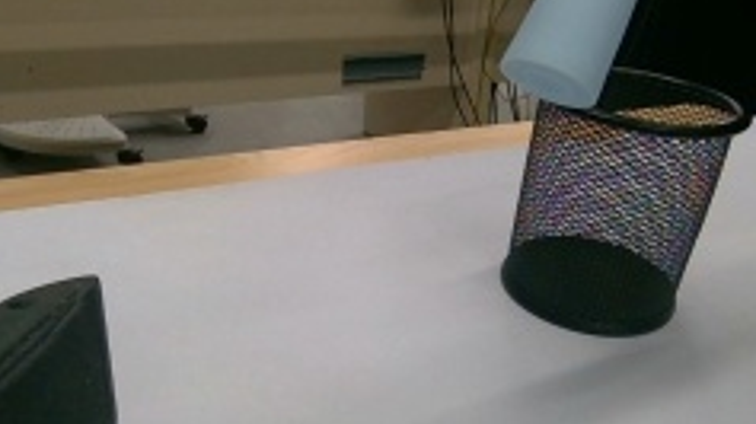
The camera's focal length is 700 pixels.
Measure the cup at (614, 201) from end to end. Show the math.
Actual span: about 12.3 cm
Opposite edges: (573, 326), (657, 75)
Span in pixels = sqrt((657 - 573)^2 + (326 - 75)^2) = 265 px
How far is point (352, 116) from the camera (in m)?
2.41
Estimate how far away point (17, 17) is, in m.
1.22
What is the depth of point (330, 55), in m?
1.54
